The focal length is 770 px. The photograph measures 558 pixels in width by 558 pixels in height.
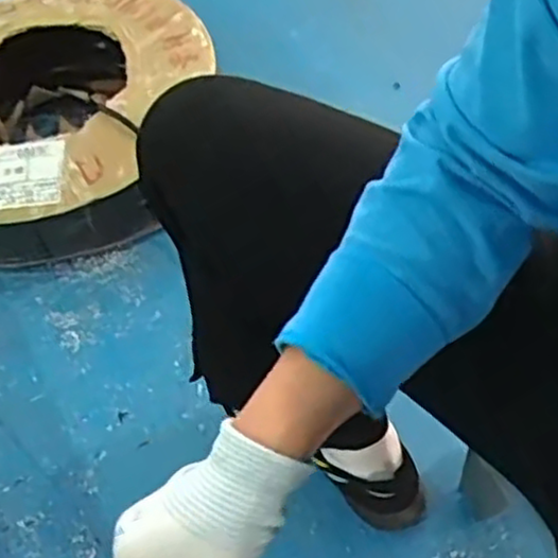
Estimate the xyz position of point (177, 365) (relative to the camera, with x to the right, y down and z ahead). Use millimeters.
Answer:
(-124, 108, 944)

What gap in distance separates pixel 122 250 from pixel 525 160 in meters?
0.750

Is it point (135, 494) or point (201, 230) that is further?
point (135, 494)

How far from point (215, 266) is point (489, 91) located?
276 mm

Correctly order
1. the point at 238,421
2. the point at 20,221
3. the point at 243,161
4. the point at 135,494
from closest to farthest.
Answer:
the point at 238,421 → the point at 243,161 → the point at 135,494 → the point at 20,221

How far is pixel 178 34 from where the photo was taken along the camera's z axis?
3.676 feet

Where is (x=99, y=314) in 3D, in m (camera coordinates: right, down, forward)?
(-0.230, 0.048, 0.994)

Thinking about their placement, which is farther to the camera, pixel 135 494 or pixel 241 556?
pixel 135 494

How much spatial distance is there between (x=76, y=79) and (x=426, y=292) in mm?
949

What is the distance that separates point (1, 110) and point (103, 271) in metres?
0.307

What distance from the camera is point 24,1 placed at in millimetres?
1175

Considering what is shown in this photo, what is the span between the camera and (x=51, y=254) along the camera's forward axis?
103.2cm

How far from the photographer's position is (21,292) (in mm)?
1031

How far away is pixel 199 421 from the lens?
2.888ft

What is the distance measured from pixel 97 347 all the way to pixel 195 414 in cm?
16.8

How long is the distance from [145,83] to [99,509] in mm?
554

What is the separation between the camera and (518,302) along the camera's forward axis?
1.646ft

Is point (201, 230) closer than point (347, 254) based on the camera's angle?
No

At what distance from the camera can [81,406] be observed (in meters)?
0.919

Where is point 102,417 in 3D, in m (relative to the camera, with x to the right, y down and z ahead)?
(-0.211, 0.167, 0.910)

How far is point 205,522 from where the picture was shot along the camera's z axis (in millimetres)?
370

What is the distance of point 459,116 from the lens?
39.1 centimetres

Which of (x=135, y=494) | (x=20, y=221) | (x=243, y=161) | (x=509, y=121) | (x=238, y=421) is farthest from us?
(x=20, y=221)
